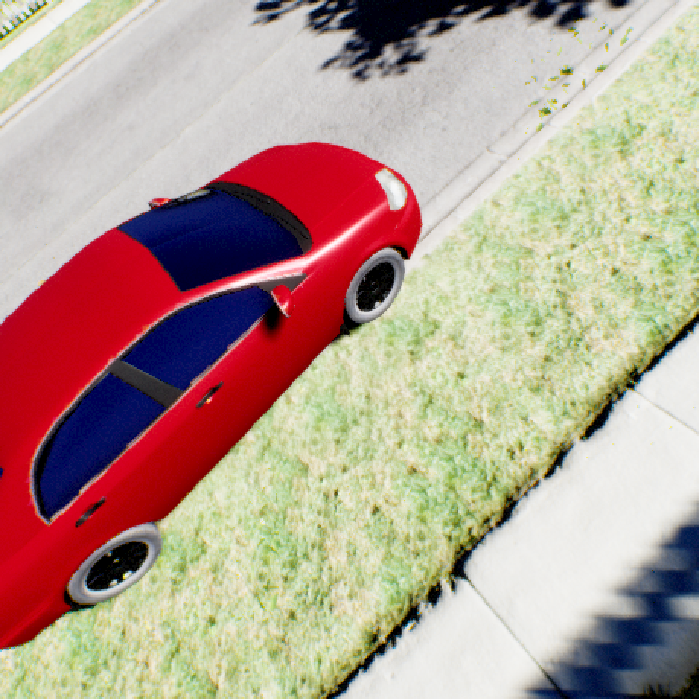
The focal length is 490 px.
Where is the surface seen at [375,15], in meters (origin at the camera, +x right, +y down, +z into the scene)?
(0.37, -4.82, 6.64)

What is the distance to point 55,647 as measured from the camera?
4.08m

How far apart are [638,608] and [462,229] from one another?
3.09 m

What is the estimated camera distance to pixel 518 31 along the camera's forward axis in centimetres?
566

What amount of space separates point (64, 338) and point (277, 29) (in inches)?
255

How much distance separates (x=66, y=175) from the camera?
23.9 ft

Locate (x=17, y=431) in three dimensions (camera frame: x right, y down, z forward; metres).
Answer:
(-2.16, 0.53, 3.08)

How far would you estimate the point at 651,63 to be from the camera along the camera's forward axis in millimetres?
4769

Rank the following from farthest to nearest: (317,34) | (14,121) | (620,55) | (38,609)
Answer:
(14,121) > (317,34) > (620,55) > (38,609)

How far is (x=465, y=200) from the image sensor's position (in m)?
4.73

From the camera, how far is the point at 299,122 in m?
6.13

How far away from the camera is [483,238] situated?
4.50 metres

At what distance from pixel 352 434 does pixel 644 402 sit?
2119mm

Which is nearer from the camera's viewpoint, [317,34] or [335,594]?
[335,594]

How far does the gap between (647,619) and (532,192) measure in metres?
3.34

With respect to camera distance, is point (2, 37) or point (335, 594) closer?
point (335, 594)

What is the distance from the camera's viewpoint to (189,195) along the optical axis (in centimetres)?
435

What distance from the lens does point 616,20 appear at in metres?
5.29

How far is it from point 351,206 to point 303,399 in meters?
1.72

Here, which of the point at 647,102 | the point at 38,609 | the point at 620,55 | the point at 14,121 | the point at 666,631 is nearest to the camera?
the point at 666,631

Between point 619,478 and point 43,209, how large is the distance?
8.04m

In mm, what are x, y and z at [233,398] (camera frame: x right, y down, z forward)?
(-877, 355, 3653)

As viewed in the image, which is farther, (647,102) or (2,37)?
(2,37)
